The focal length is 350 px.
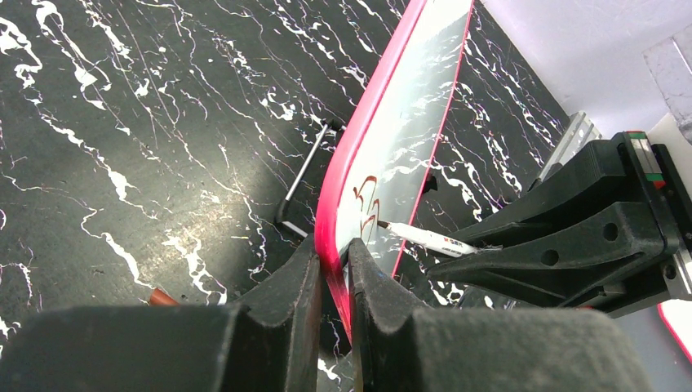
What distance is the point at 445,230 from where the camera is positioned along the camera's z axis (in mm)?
473

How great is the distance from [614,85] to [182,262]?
807 millimetres

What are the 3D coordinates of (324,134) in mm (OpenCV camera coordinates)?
(-18, -79, 427)

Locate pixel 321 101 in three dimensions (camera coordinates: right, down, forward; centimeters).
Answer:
(-2.3, -12.3, 44.3)

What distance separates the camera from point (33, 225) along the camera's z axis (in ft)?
0.913

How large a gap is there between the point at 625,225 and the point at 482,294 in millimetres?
358

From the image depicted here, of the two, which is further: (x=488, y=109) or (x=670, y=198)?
(x=488, y=109)

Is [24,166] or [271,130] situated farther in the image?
[271,130]

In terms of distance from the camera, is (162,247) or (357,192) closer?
(357,192)

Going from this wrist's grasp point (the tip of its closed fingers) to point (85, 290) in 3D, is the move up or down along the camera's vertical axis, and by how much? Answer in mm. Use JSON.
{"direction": "down", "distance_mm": 55}

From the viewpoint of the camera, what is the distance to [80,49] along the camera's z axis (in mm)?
332

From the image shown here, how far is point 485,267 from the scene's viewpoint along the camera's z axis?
0.205 meters

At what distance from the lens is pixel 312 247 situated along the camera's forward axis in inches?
4.92

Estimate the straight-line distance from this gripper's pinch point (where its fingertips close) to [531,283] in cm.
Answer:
13.3

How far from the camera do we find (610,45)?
2.081 feet

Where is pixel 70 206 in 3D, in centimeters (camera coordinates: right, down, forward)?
(-22.6, 0.5, 29.3)

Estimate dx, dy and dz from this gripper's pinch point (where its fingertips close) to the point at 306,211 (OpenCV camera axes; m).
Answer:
(-0.034, -0.005, 0.240)

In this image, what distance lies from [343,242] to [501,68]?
2.180 feet

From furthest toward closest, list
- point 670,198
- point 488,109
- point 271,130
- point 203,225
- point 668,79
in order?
1. point 488,109
2. point 271,130
3. point 203,225
4. point 670,198
5. point 668,79

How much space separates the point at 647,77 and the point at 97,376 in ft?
2.841

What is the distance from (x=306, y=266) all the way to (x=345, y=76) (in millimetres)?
412

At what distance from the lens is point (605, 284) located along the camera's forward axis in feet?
0.576

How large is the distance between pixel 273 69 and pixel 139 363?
435 millimetres

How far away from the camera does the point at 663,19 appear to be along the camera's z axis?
0.572 metres

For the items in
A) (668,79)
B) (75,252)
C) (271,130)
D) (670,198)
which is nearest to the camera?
(668,79)

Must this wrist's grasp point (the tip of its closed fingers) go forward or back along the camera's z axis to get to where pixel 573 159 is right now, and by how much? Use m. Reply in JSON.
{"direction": "forward", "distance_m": 0.025}

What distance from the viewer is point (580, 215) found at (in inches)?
7.15
